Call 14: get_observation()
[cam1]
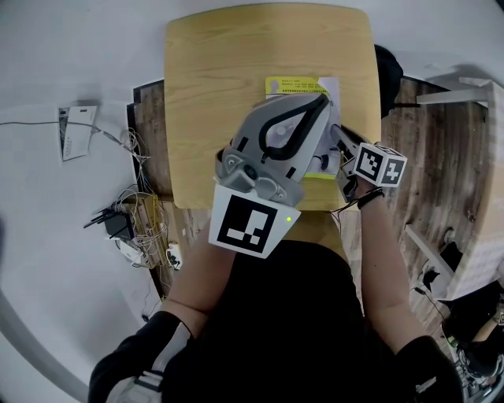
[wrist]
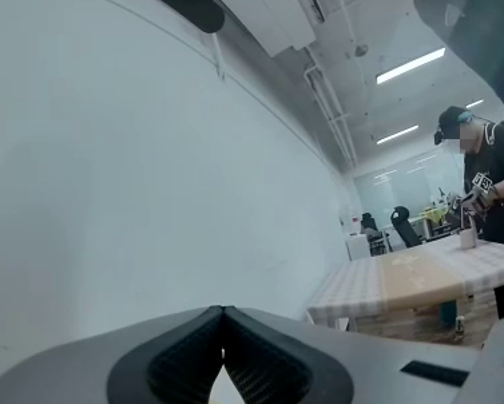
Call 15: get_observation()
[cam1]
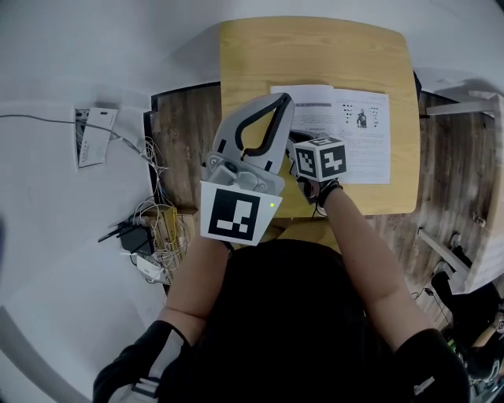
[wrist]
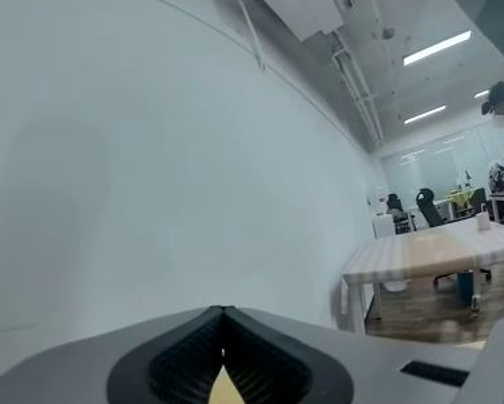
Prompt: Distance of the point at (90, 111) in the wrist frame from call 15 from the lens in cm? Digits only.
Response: 35.8

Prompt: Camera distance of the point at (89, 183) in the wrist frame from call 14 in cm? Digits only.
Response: 35.5

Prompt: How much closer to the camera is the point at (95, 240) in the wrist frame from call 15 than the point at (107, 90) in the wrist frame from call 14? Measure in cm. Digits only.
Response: 12.7

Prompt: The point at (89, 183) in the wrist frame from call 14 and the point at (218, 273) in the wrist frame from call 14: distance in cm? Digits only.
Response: 44.9

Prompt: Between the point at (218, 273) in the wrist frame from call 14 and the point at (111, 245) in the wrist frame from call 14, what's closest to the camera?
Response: point at (111, 245) in the wrist frame from call 14

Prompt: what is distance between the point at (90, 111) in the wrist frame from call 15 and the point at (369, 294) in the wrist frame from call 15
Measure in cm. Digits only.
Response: 253.4

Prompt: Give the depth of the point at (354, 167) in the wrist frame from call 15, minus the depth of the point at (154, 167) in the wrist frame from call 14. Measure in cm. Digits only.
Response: 235.2

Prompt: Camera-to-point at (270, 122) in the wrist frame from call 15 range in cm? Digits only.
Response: 104.1

